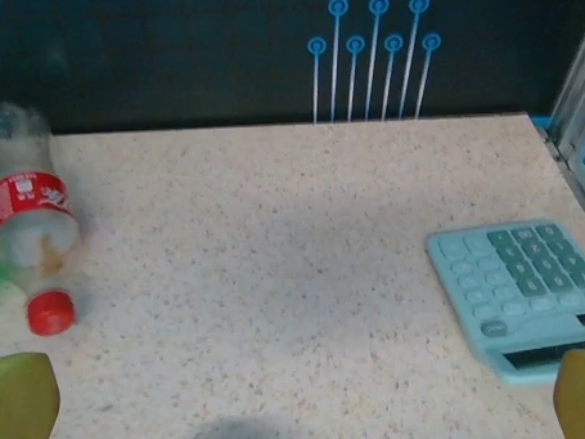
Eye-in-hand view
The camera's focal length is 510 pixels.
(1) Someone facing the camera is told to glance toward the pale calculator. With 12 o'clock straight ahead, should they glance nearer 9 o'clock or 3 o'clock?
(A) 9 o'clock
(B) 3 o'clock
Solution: A
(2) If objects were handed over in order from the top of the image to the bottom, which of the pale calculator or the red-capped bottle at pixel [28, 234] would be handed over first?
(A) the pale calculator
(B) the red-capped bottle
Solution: B
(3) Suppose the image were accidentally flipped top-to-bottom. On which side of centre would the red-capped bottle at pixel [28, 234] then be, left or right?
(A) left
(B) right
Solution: A
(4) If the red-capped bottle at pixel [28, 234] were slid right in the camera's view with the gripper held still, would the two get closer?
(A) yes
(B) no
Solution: A
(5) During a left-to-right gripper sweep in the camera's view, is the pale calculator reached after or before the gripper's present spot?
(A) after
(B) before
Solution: A
